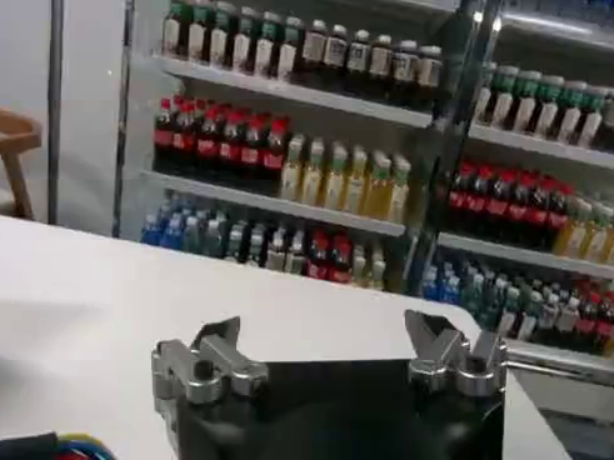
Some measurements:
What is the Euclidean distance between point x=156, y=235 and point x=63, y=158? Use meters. From point x=156, y=235 to point x=63, y=158 it is 0.91 metres.
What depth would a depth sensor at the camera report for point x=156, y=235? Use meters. The z-distance from the camera to point x=156, y=235 is 1.41 metres.
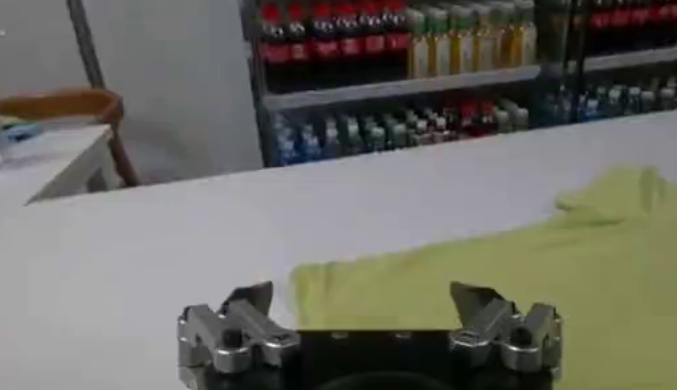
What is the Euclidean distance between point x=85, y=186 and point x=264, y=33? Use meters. From point x=85, y=186 to point x=264, y=33 it is 0.64 metres.
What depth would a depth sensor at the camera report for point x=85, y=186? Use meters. The z-distance from the camera to point x=85, y=186 is 0.92 metres.
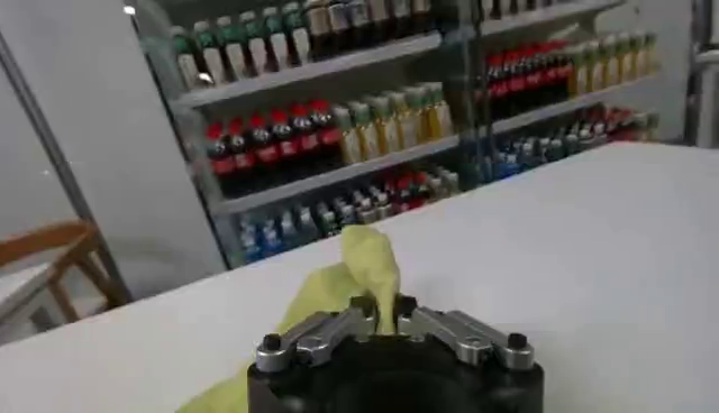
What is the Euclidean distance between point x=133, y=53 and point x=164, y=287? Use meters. From point x=133, y=53 to point x=164, y=287 it is 1.07 metres.
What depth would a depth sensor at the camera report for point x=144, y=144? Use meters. The z-distance from the camera to point x=144, y=144 is 1.62 metres.
